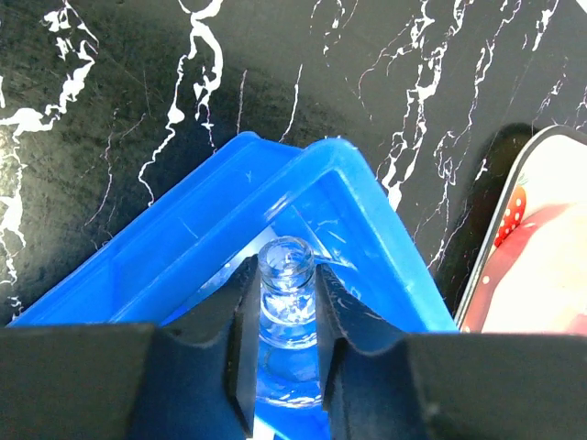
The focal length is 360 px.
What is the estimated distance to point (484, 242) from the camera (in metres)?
0.261

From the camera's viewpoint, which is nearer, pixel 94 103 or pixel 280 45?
pixel 94 103

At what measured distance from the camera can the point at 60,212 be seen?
0.508ft

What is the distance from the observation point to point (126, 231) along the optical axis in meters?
0.166

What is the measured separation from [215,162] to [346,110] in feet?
0.263

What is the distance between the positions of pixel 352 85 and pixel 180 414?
18.8 cm

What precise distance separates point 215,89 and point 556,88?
258 mm

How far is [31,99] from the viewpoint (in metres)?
0.139

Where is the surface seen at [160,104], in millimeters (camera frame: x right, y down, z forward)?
(-60, -53, 159)

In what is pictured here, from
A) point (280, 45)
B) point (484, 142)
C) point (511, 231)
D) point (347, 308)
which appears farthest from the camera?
point (511, 231)

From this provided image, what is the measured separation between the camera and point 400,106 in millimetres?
213

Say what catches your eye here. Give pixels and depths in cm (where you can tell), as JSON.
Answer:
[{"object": "blue bin", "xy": [367, 192], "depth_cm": 11.6}, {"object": "small clear glass beaker", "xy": [286, 269]}]

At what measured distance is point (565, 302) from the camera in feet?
1.134

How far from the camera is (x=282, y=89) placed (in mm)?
180

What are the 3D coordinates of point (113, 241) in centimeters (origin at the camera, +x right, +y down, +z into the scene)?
(-8.4, 0.8, 16.5)

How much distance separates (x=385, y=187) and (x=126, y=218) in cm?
15.1

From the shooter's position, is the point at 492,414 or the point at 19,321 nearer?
the point at 492,414

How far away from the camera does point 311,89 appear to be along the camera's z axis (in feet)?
0.611
